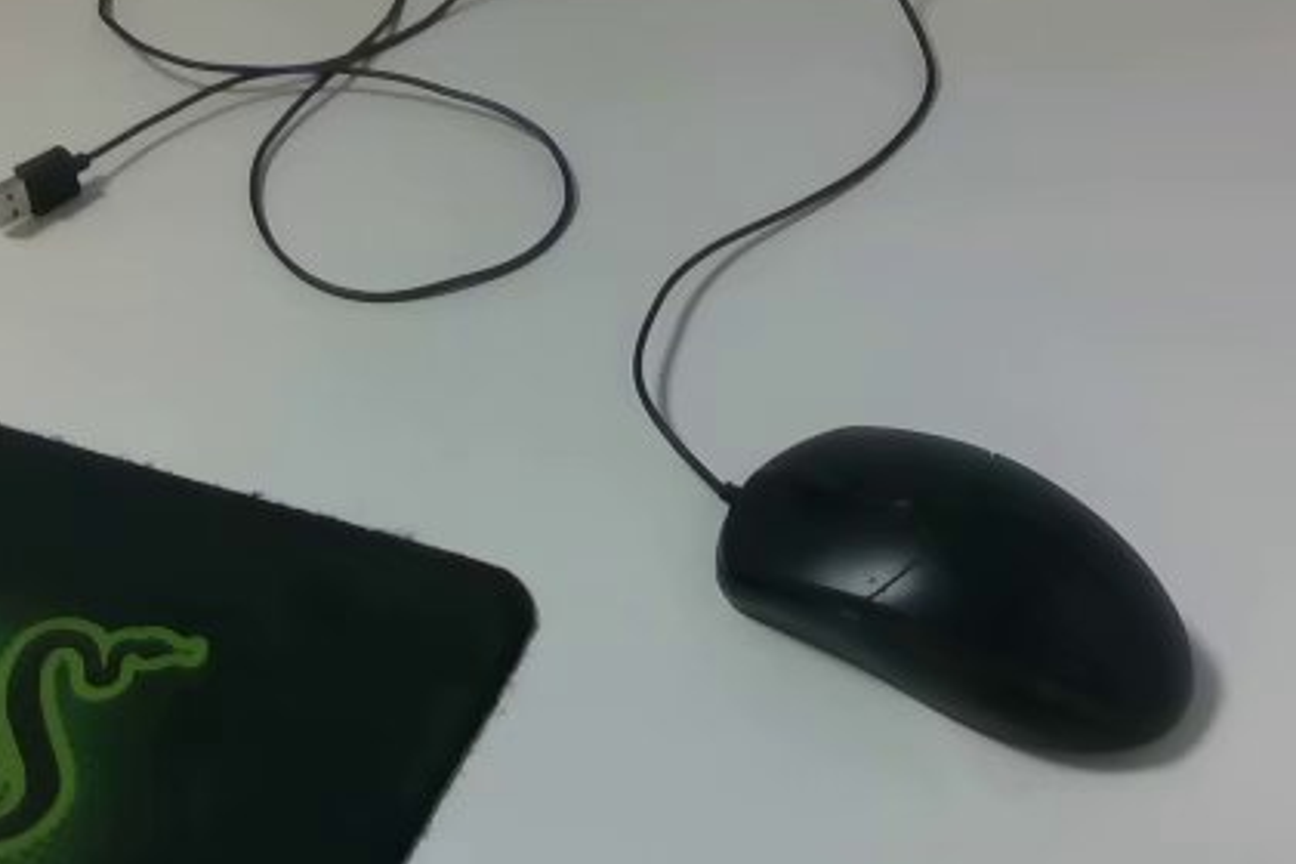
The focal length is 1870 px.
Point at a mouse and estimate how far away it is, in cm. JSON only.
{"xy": [951, 587], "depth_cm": 41.4}
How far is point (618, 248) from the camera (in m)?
0.541
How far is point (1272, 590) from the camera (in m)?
0.446
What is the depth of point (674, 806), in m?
0.423
